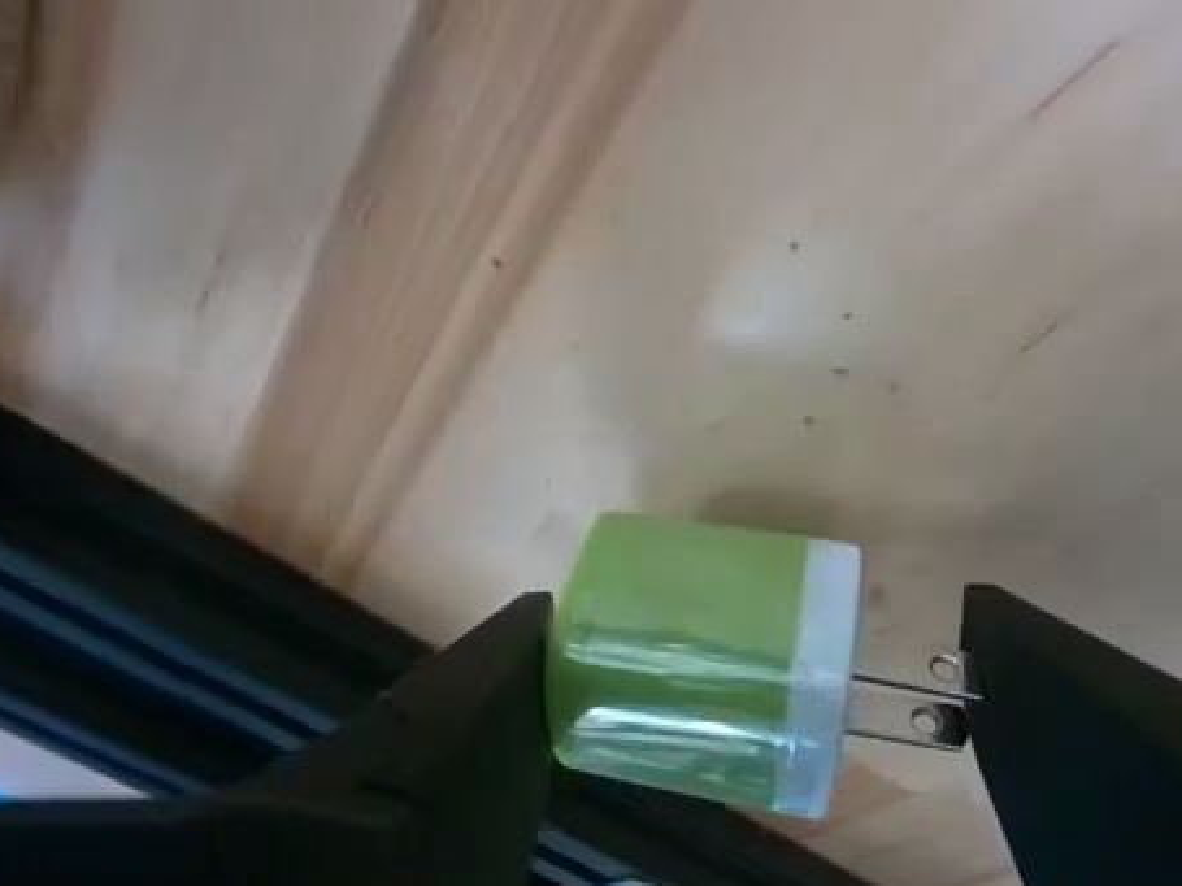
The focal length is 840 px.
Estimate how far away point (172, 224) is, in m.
0.106
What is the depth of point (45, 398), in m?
0.132
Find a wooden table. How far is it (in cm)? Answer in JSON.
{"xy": [1100, 287], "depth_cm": 8.7}
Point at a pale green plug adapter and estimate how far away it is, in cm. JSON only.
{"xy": [697, 661], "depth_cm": 9.0}
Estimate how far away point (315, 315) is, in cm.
11.0
